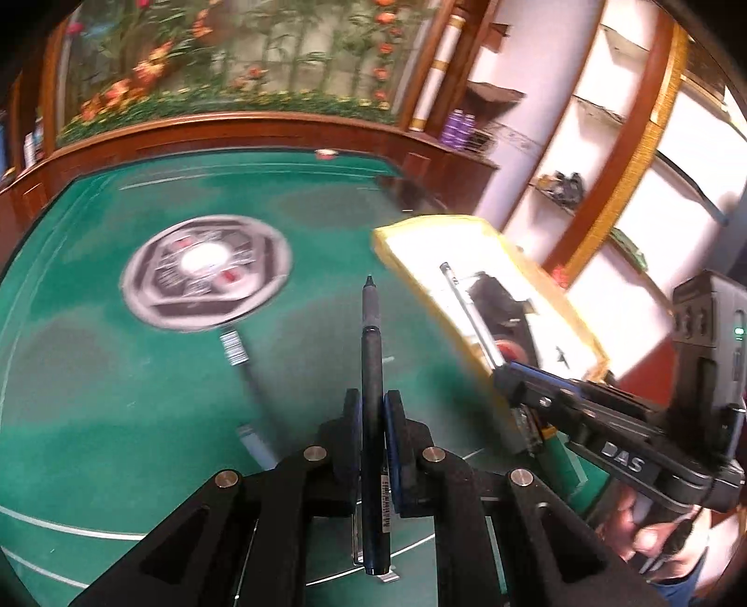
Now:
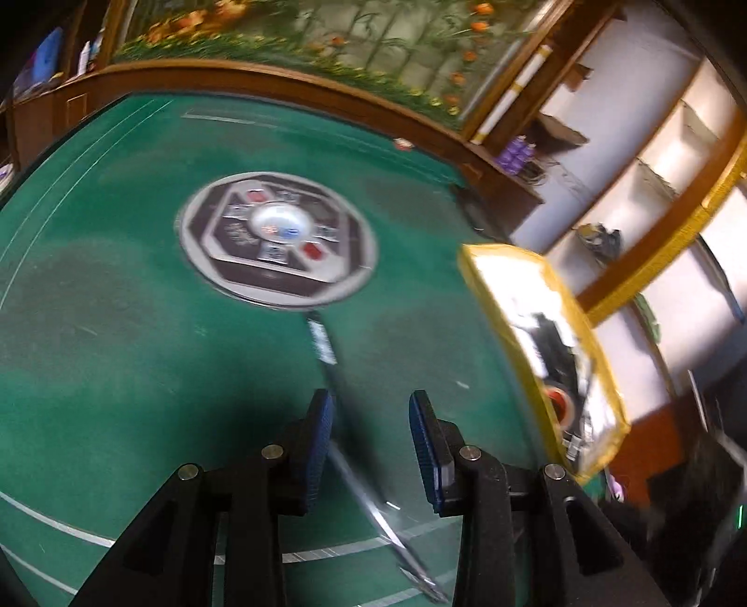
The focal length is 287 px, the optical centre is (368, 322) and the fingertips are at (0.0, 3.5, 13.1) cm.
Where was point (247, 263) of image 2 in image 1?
[176, 301]
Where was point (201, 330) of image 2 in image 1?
[146, 361]
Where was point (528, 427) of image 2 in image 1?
[469, 388]
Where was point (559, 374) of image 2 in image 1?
[504, 326]
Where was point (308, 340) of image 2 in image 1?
[226, 348]
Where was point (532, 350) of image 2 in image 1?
[463, 309]
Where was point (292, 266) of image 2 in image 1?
[212, 293]
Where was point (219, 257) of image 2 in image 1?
[154, 302]
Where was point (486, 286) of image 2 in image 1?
[399, 261]
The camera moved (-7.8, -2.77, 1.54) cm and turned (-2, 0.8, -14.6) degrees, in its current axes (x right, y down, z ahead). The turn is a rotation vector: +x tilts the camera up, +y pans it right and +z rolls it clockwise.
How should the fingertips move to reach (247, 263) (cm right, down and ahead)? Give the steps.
Same point in image 1: (176, 301)
Lens distortion: too large to triangulate
Estimated depth ≈ 20.8 cm
Right of the camera ≈ -9.6 cm
Down from the camera ≈ -4.6 cm
From the fingertips = (right, down, depth) − fingertips = (-9.6, -4.6, 20.8) − (0.0, 3.5, 13.1) = (-9.6, -8.1, 7.7) cm
If I closed now, would that point be between the fingertips? no
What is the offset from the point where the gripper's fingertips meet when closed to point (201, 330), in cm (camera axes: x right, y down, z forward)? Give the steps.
Same point in image 1: (146, 361)
Lens distortion: too large to triangulate
Estimated depth ≈ 16.4 cm
Right of the camera ≈ -10.9 cm
Down from the camera ≈ 0.5 cm
From the fingertips = (right, down, depth) − fingertips = (-10.9, 0.5, 16.4) − (0.0, 3.5, 13.1) = (-10.9, -3.0, 3.3) cm
If I closed now, would that point be between the fingertips? no
